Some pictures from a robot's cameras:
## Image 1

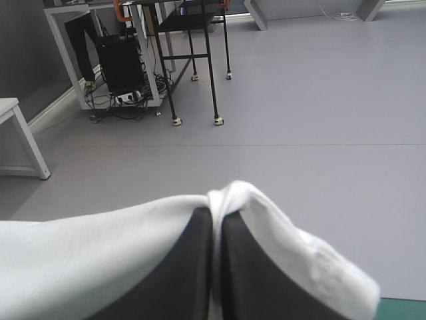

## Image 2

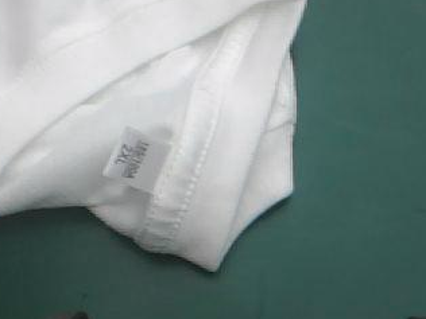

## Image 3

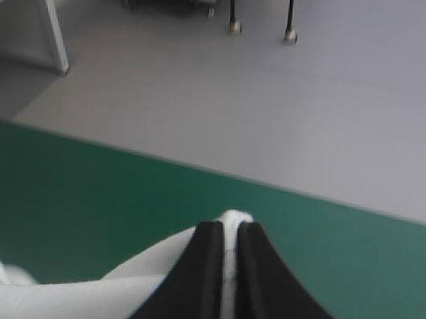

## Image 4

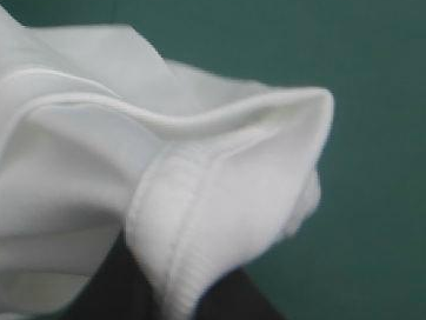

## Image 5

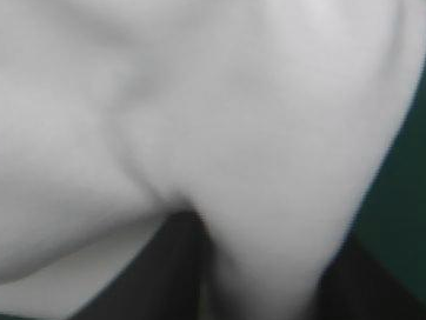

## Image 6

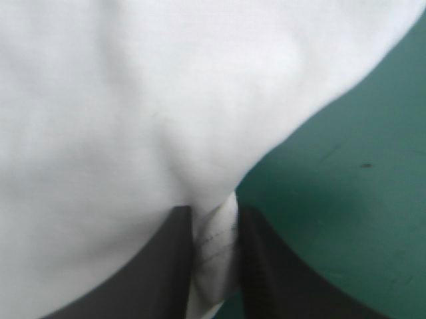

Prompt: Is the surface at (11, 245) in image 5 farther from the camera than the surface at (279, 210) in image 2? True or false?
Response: false

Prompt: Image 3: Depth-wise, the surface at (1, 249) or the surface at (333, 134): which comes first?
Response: surface at (1, 249)

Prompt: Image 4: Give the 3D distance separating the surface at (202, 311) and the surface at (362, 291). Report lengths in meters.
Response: 0.25

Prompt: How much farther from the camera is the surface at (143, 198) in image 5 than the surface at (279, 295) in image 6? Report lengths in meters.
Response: 0.06

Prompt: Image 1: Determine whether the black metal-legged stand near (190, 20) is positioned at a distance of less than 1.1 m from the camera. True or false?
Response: false

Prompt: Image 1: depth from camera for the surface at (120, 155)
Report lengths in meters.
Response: 2.39

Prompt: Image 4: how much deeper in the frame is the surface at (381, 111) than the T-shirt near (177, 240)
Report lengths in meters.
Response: 0.22

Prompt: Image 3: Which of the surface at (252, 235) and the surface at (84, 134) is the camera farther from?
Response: surface at (84, 134)

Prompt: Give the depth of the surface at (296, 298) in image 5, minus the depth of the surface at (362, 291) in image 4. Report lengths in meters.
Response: -0.21

